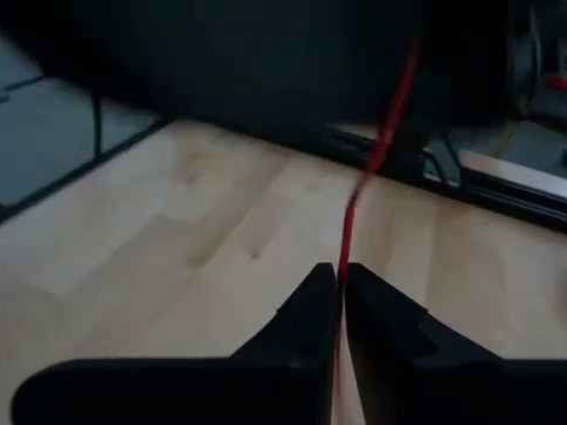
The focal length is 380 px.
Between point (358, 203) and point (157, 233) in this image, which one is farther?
point (358, 203)

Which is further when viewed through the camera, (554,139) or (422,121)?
(554,139)

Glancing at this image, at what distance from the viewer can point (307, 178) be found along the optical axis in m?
0.52

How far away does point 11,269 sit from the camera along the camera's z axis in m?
0.35

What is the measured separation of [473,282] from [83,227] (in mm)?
413

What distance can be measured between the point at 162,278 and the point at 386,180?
1.114 feet

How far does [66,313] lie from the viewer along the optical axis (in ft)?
1.04

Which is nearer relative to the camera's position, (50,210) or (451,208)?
(50,210)

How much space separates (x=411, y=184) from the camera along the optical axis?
1.764 ft

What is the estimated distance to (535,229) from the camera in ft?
1.61

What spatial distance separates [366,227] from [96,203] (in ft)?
1.01

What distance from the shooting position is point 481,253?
44.1cm

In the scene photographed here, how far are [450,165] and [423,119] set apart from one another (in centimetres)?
48.2

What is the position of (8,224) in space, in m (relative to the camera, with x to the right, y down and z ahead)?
(-0.271, 0.012, 0.390)

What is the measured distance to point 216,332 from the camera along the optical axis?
0.32m

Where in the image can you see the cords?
[386, 132]

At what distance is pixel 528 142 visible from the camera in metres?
2.51

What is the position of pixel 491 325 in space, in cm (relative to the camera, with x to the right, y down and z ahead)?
(20.2, 10.9, 35.7)
